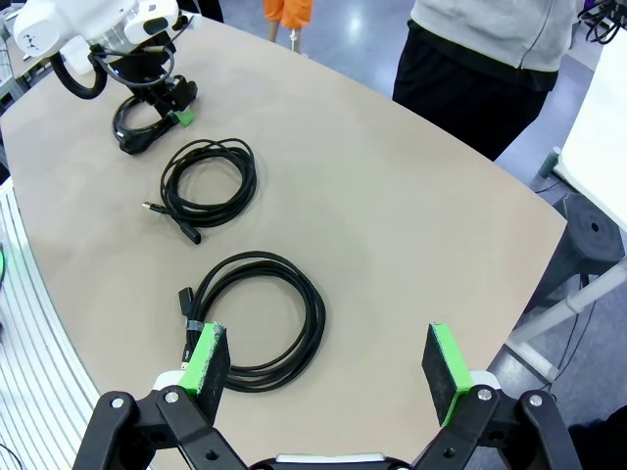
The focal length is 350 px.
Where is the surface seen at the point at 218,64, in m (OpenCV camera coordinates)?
(-0.191, -0.359, 0.629)

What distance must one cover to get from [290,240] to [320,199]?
0.231ft

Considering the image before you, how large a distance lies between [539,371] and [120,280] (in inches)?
51.83

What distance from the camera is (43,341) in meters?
0.406

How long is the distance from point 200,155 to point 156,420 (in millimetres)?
461

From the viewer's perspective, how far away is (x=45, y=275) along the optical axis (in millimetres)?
430

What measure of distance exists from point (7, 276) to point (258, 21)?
2.557 m

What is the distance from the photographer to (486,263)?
40.4 cm

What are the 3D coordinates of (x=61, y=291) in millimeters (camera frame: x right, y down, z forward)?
(-363, 67, 417)

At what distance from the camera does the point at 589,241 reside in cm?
88.9

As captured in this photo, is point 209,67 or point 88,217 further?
point 209,67

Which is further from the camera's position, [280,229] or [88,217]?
[88,217]

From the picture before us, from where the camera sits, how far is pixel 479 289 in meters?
0.390

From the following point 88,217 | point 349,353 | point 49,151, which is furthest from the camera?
point 49,151

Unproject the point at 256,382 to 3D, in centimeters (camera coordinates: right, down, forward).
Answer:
(-6.1, 14.2, 34.7)

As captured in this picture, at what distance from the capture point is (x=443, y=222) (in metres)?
0.434

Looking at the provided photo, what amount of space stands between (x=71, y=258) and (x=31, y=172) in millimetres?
277

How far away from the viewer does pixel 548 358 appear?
3.588 feet

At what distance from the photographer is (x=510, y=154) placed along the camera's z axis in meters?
1.575

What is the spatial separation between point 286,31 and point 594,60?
2.520 metres

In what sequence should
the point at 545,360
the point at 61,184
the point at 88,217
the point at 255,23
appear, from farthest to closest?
1. the point at 255,23
2. the point at 545,360
3. the point at 61,184
4. the point at 88,217

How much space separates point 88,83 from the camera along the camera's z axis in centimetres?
66.0

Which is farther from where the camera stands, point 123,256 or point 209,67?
point 209,67
